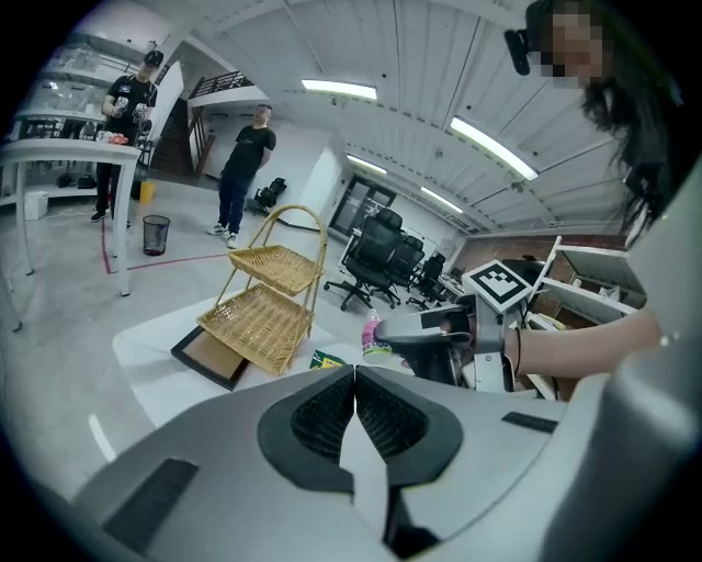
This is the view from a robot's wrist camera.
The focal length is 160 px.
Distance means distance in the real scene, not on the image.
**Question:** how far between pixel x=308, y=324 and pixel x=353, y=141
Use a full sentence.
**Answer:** Going straight from pixel x=308, y=324 to pixel x=353, y=141 covers 497 cm.

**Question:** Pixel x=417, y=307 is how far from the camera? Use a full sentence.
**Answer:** Pixel x=417, y=307 has a depth from the camera of 311 cm.

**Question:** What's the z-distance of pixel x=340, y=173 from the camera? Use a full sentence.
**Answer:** Relative to the camera, pixel x=340, y=173 sits at a depth of 466 cm.

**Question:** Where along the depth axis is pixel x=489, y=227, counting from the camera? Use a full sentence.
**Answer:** The distance from the camera to pixel x=489, y=227 is 351 cm.

